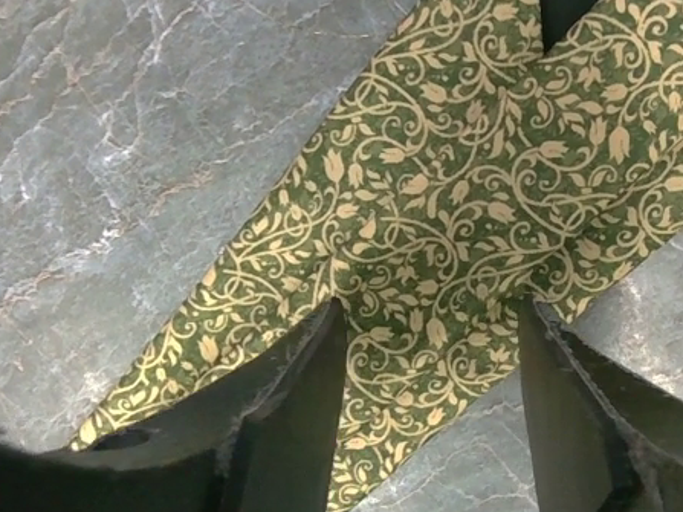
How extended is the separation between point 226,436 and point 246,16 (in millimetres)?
114

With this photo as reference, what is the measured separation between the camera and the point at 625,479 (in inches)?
2.54

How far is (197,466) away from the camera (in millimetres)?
63

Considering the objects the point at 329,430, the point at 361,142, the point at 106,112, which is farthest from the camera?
the point at 106,112

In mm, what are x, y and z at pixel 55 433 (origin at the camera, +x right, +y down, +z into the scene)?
(-79, 50, 201)

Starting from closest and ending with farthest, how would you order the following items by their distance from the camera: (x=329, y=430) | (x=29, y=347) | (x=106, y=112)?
1. (x=329, y=430)
2. (x=106, y=112)
3. (x=29, y=347)

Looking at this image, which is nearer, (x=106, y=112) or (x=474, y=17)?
(x=474, y=17)

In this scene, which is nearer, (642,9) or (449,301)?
(642,9)

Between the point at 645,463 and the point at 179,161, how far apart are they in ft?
0.459

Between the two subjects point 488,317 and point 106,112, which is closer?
point 488,317

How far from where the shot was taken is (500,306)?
15.3cm

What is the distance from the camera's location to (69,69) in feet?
0.579

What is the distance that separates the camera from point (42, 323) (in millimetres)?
194

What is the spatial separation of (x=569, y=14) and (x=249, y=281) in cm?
9.9

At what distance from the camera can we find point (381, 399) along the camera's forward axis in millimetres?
164

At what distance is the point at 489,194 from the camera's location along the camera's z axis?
0.146 meters

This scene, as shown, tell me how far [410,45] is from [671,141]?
6.1 centimetres

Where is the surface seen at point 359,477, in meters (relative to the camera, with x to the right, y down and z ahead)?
(0.005, 0.057, 0.171)

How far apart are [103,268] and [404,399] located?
0.087 meters

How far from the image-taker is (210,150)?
17.1 centimetres

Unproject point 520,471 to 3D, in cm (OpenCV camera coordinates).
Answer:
(4.6, 5.5, 16.5)

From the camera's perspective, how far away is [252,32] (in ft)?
0.530

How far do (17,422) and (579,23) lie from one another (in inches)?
7.28
